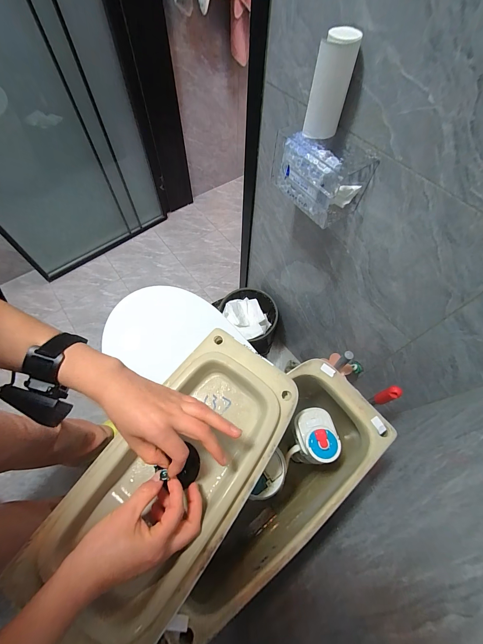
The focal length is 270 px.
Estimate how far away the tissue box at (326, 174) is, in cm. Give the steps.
Edges: (272, 166), (377, 166)
True span ≈ 20.8 cm
Span in the image = 377 - 272 = 105 px
Depth = focal length · true span / span in the image = 270 · 20.8 / 105 = 53.5 cm
